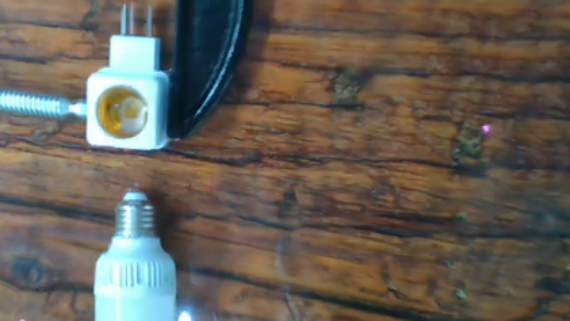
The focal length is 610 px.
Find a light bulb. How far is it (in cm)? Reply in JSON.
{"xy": [134, 268], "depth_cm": 35.4}
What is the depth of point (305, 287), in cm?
39.2
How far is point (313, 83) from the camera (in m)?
0.362
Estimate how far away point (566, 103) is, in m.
0.349
